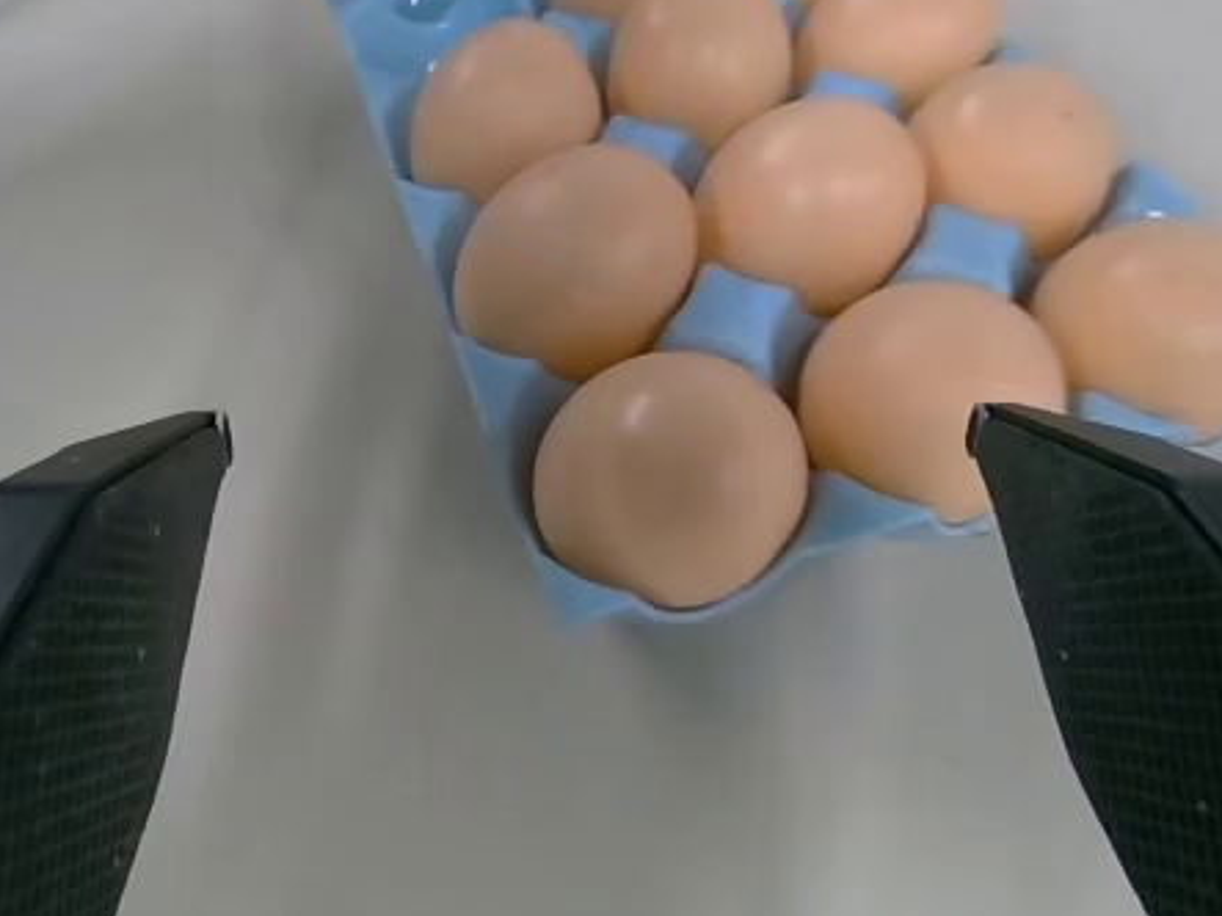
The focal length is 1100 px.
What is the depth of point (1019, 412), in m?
0.098
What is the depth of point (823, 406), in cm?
12.5
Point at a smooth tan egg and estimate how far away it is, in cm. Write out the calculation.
Location: (671, 475)
Edges: (550, 426), (796, 525)
Span in the image = √((796 - 550)² + (525 - 426)²) = 265 px
Real span ≈ 2.9 cm
Depth = focal length × real span / span in the image = 1100 × 2.9 / 265 = 12.0 cm
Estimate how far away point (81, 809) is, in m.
0.069
